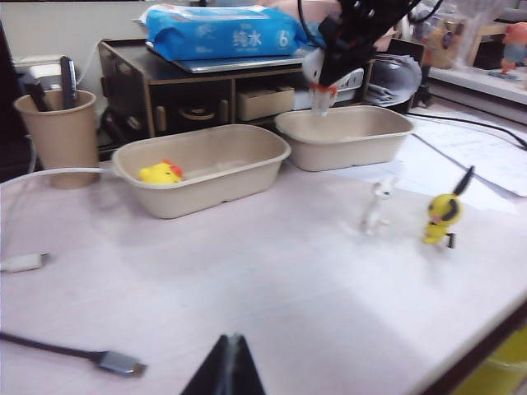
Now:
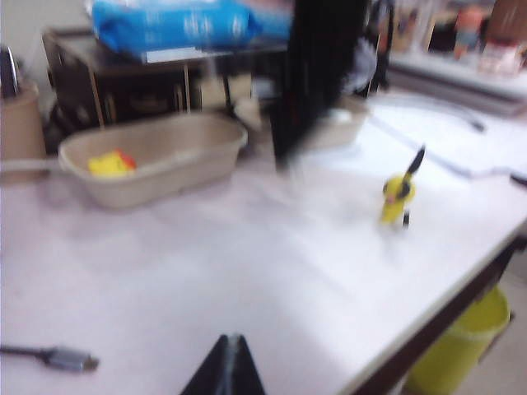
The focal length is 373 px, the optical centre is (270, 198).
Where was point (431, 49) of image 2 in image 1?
[476, 64]
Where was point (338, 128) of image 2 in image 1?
[379, 142]
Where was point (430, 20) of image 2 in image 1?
[476, 35]
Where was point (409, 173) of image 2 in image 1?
[456, 194]
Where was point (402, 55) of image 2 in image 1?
[445, 69]
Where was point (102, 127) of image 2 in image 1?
[152, 134]
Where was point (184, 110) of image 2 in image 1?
[230, 122]
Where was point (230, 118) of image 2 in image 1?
[271, 129]
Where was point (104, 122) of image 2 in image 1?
[155, 129]
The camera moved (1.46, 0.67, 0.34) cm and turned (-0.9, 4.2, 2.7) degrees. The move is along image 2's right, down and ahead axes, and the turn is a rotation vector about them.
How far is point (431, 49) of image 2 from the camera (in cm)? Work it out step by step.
Match in image 1: (476, 64)
Lens distortion: small
Corrected for the turn = (476, 64) rotated by (0.9, -4.2, -2.7) degrees = (436, 54)
Shift in x = 436 - 431 = 5 px, too small to triangulate
Depth ~ 84.3 cm
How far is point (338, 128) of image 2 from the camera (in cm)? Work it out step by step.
Match in image 1: (379, 142)
Lens distortion: small
Corrected for the turn = (379, 142) rotated by (0.9, -4.2, -2.7) degrees = (347, 133)
Shift in x = 347 - 338 = 9 px, too small to triangulate
Depth ~ 48.6 cm
